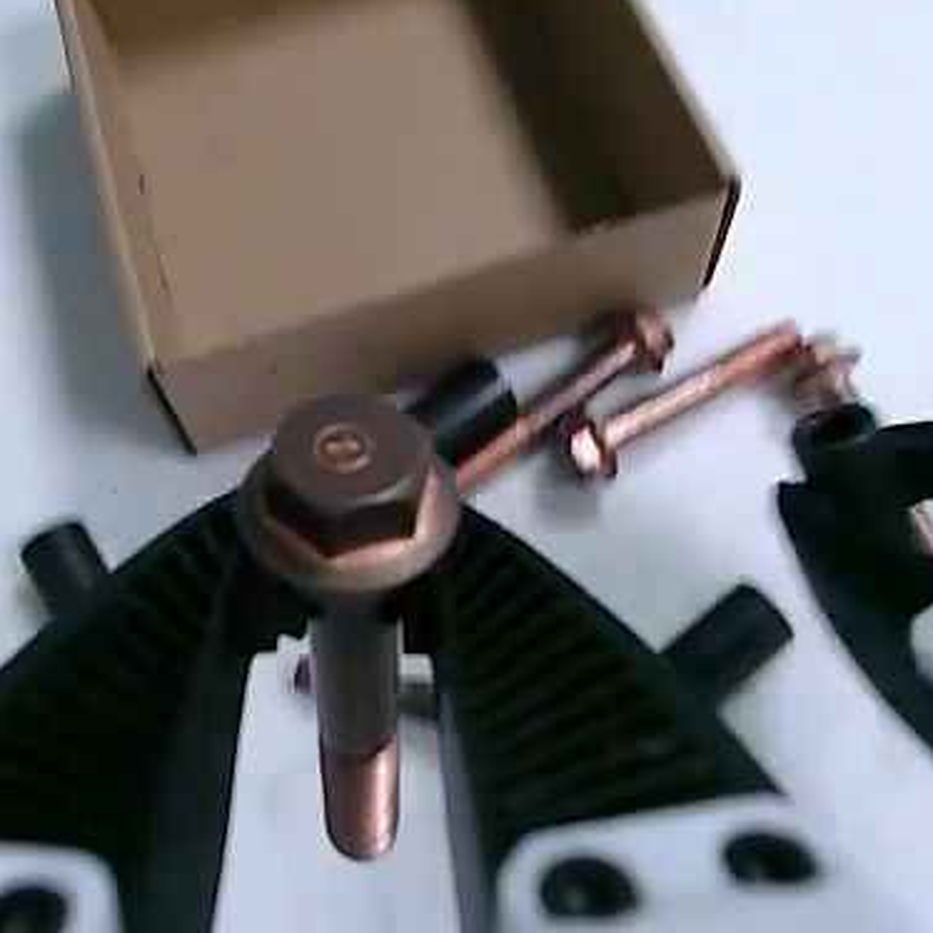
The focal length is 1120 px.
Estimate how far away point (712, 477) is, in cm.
30.2
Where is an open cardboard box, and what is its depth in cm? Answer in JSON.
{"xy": [375, 138], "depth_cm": 37.5}
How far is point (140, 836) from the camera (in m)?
0.081
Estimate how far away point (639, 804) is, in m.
0.082
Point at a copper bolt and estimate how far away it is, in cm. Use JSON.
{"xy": [352, 597], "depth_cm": 11.6}
